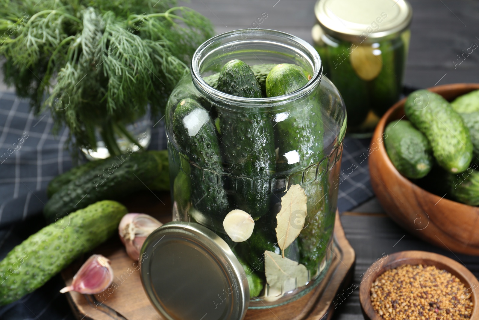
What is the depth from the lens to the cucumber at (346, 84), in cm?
78.6
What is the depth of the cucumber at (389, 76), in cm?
78.9
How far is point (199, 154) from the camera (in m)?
0.629
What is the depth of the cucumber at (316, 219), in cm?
65.6
